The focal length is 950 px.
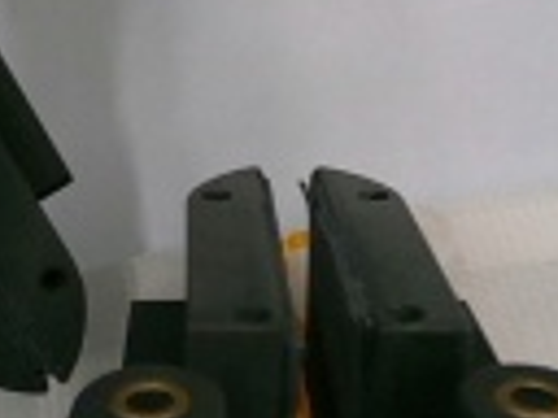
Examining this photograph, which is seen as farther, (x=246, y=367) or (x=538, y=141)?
(x=538, y=141)

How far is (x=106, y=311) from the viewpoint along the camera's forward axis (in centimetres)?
11.8

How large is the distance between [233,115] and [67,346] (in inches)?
2.06

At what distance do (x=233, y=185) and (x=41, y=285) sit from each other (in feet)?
0.088

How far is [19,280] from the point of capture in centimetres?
10.1

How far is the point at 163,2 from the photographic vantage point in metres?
0.154

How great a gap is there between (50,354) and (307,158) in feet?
0.174

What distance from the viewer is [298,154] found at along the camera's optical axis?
5.58 inches

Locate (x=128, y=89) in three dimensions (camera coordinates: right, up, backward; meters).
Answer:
(-0.023, 0.019, -0.145)

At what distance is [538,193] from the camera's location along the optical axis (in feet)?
0.461

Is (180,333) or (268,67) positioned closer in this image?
(180,333)

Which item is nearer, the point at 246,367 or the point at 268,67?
the point at 246,367

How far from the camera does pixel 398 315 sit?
0.071 metres

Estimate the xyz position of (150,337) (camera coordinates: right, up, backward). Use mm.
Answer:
(-11, -10, -77)

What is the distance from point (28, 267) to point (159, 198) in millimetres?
38

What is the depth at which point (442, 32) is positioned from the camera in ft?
0.504

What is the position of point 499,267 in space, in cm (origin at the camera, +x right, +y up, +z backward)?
(3.0, -0.8, -13.4)

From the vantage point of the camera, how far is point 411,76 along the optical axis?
0.489 feet

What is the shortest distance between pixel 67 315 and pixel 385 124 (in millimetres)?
62

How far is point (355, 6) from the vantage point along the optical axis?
15.5 centimetres
